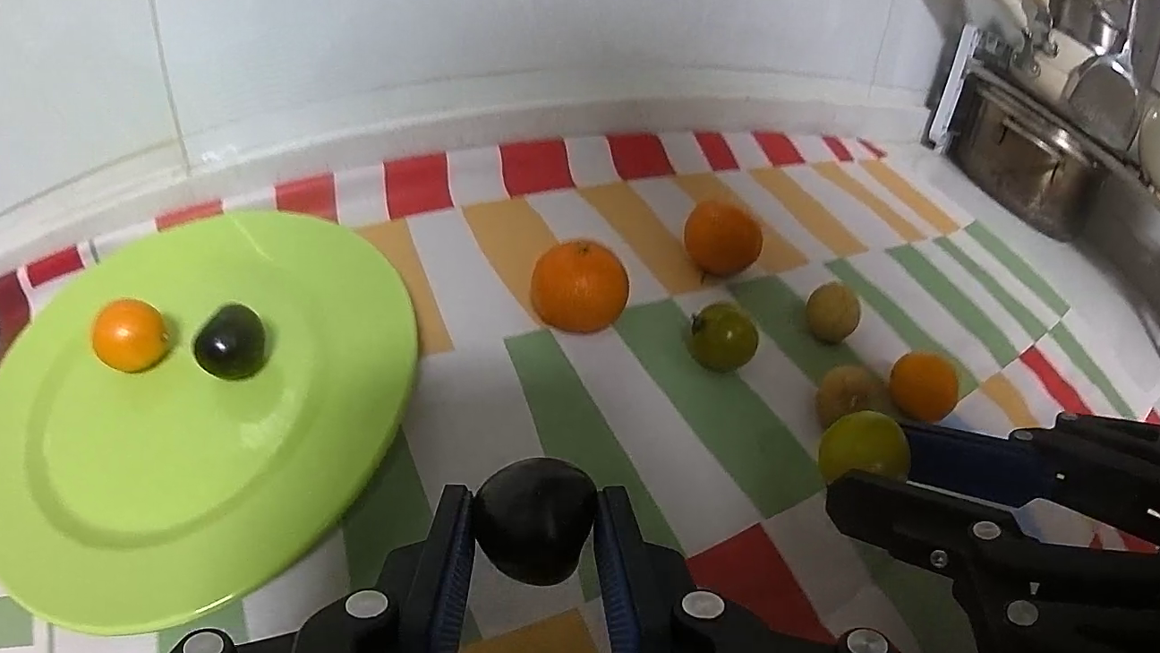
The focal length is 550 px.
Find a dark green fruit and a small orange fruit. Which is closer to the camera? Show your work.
Dark green fruit: at (532, 515), depth ≈ 10.9 cm
Small orange fruit: at (582, 281), depth ≈ 21.7 cm
Depths: 10.9 < 21.7
Closer to the camera: dark green fruit
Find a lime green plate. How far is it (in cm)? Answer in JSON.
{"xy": [124, 503], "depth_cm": 15.6}
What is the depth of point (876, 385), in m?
0.221
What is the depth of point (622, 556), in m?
0.094
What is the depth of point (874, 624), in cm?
14.3
